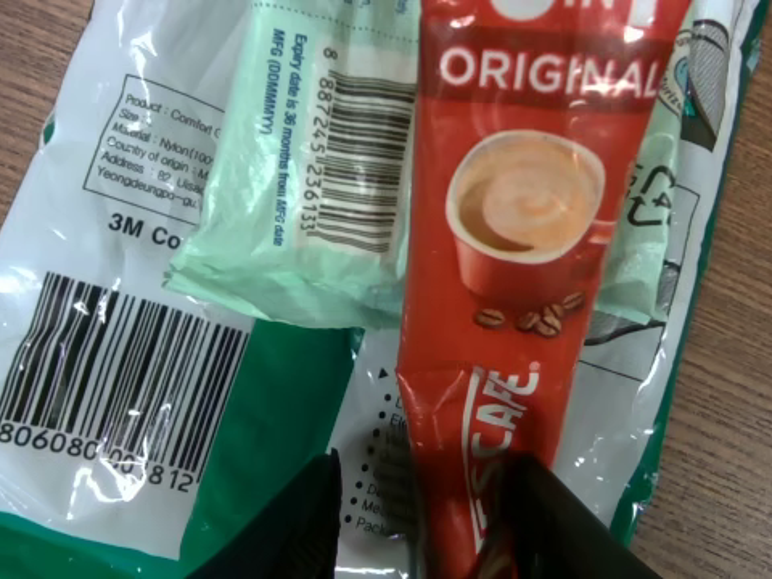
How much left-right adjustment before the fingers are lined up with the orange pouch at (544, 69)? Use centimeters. right by 1.4 centimeters
